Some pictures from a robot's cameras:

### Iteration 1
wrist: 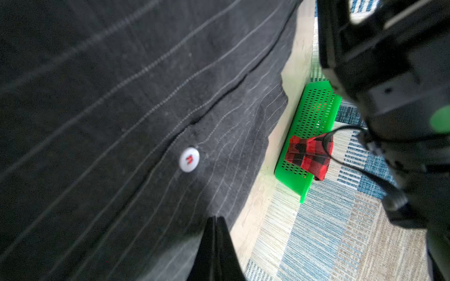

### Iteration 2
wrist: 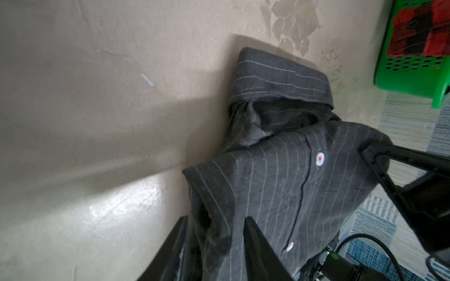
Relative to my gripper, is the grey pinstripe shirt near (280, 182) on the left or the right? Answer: right
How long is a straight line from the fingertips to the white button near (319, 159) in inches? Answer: around 4.7 inches
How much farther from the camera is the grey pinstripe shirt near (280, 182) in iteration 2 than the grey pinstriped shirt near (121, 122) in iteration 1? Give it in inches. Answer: 2.7 inches
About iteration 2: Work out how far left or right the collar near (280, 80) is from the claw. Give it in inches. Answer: 2.3 inches right
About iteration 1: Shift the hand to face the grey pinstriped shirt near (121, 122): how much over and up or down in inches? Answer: 1.2 inches left, 2.7 inches up
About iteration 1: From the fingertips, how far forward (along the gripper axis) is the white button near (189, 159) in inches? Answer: around 0.3 inches
